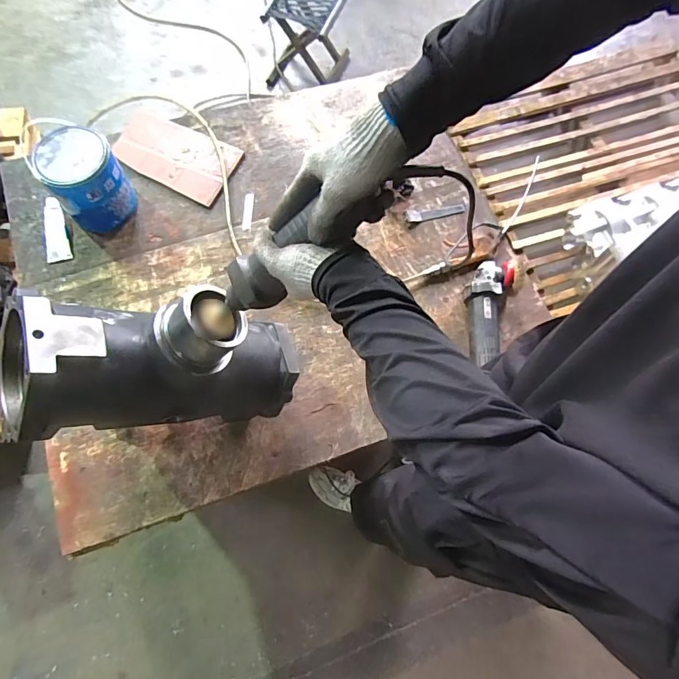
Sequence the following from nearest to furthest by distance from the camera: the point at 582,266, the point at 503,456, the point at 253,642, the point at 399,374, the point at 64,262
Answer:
1. the point at 503,456
2. the point at 399,374
3. the point at 64,262
4. the point at 253,642
5. the point at 582,266

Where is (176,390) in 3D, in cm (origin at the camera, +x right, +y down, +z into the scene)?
(-24.2, 7.6, 62.1)

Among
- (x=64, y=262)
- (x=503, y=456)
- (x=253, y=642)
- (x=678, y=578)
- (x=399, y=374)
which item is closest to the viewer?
(x=678, y=578)

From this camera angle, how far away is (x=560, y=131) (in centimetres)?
166.7

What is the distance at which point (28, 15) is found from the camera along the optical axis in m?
1.869

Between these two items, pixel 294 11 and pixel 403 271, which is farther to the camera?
pixel 294 11

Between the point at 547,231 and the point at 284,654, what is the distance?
1507 mm

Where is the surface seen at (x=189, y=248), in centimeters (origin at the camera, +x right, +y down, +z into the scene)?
(-34.0, -20.2, 96.3)

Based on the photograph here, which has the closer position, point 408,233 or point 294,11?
point 408,233

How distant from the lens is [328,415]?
85.6 centimetres

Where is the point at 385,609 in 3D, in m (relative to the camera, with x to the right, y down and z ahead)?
(0.122, 0.734, 1.144)

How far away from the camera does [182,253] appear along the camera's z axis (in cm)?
95.9

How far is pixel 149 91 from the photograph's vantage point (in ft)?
5.833

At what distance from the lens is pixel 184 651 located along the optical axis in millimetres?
1049

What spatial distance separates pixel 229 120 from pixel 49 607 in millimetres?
1330

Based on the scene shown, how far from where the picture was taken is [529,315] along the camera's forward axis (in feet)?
3.167

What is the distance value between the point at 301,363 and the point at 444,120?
588 mm

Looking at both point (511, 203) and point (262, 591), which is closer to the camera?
point (262, 591)

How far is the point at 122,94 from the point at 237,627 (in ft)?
6.551

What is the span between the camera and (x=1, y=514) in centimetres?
113.2

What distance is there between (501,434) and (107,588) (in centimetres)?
123.0

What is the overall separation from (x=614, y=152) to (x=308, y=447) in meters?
1.572

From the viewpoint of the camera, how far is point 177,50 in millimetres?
1817
